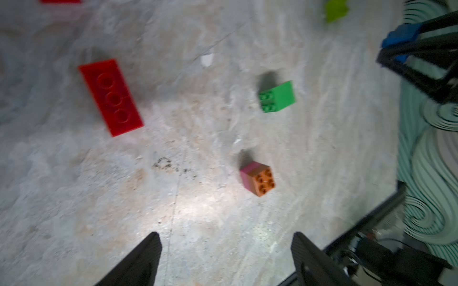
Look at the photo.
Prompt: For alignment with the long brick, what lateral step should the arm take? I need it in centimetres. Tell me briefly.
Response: 11cm left, approximately.

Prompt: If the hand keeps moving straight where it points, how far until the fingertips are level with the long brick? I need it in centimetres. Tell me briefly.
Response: 10cm in the pointing direction.

